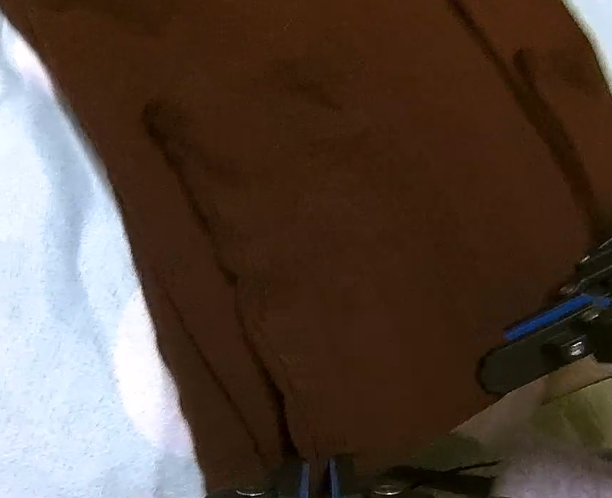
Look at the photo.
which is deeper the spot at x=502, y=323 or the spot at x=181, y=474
the spot at x=502, y=323
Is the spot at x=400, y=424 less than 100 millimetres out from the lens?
no
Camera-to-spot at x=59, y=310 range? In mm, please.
161 millimetres
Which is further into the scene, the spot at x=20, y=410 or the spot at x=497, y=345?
the spot at x=497, y=345
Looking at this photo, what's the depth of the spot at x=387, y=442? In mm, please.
178 millimetres
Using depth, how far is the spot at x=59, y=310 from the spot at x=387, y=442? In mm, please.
122 millimetres
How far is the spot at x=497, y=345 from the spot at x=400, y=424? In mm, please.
54 millimetres
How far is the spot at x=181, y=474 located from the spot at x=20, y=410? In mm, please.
56 millimetres
